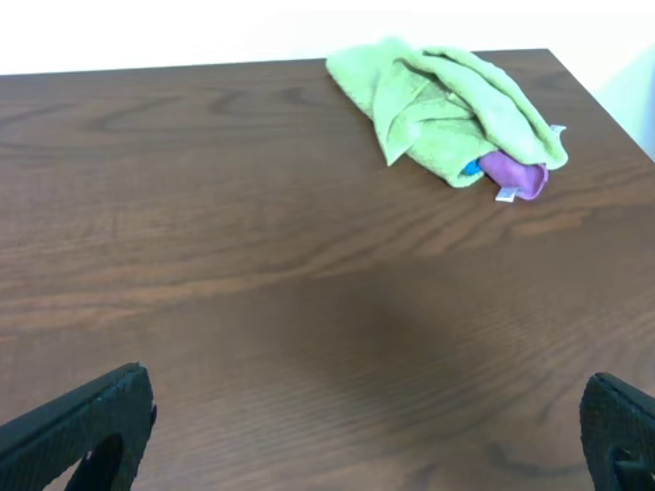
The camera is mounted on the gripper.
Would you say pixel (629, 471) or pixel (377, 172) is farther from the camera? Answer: Pixel (377, 172) is farther.
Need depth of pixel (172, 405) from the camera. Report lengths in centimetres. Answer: 34.3 cm or so.
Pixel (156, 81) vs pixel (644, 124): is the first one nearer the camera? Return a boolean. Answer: true
